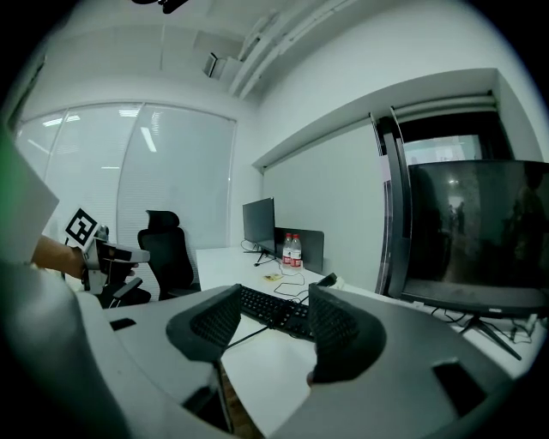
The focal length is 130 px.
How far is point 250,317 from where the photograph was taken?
341 millimetres

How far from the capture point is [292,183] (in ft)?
3.749

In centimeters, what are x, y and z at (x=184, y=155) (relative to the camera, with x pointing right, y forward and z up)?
(-91.1, 107.5, 66.2)

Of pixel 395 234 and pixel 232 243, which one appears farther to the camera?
pixel 232 243

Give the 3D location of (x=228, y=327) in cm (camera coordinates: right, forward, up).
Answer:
(-3.7, 8.4, -8.6)

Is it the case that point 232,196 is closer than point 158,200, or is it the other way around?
point 158,200

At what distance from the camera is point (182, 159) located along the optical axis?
1.065 metres

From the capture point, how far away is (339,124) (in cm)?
72.3

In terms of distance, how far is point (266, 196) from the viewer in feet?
4.842

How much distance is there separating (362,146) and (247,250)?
1246 millimetres

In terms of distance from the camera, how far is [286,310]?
349 mm

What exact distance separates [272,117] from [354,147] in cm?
99.0

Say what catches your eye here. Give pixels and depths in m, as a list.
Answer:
- keyboard (273, 309): 0.356 m

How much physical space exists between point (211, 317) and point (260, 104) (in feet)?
7.319

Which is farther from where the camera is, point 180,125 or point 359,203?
point 180,125

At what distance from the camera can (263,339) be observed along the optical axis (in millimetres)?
261

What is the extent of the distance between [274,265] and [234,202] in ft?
2.870

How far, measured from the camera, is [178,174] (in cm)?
105.8
